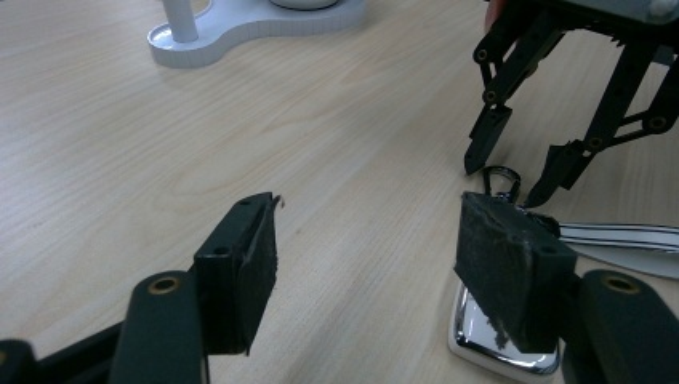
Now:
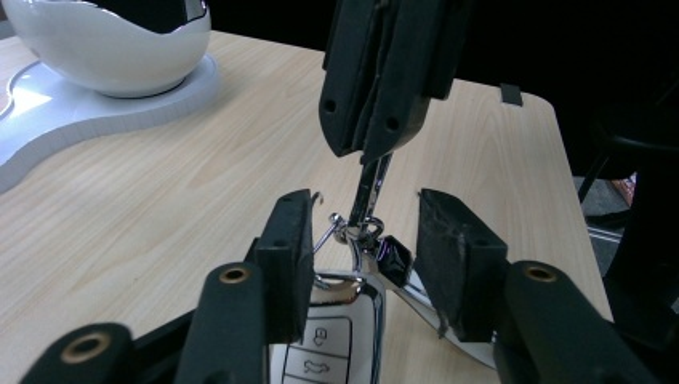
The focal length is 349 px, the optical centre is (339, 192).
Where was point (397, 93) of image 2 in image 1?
moved
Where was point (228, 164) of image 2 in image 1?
[373, 71]
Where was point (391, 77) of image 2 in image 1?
moved
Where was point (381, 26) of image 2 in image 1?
moved
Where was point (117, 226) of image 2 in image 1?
[290, 99]
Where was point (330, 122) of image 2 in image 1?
moved
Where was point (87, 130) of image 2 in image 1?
[264, 29]
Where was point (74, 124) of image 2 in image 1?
[257, 22]
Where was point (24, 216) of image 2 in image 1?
[226, 81]
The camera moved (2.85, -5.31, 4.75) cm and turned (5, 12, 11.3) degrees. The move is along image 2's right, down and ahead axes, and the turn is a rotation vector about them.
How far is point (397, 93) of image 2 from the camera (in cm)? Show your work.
In image 1: it moved, so can't triangulate
Estimated depth: about 8.5 cm
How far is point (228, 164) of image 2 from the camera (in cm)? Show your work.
In image 1: (373, 71)
Lens distortion: small
With the camera's turn undone = (373, 71) rotated by (-5, -12, -11.3) degrees = (279, 106)
Shift in y = 106 - 164 = -58 px
Pixels from centre = 106 - 192 = -86 px
Depth = (focal length * move down - pixels from centre * move ahead) / shift = (349 * (-5.31) - (-86) * 4.75) / (-58) = (-1853.19 - (-408.5)) / (-58) = -1444.69 / (-58) = 24.9 cm
